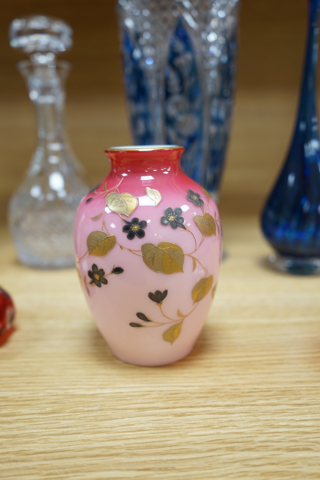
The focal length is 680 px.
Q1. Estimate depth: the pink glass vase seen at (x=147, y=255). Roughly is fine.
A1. 478mm

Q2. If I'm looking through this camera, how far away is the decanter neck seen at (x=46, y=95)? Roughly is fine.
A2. 727mm

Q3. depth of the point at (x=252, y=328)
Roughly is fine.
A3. 581mm

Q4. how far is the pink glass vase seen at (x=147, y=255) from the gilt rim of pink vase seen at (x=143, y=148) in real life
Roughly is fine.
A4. 80mm

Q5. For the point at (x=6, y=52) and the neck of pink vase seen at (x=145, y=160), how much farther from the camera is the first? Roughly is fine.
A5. 479mm

